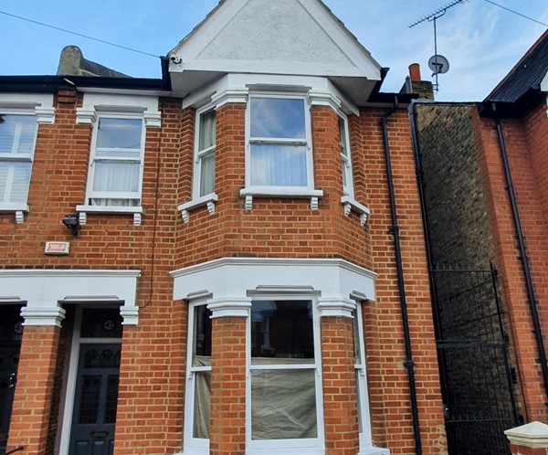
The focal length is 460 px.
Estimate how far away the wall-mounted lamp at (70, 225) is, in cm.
656.4
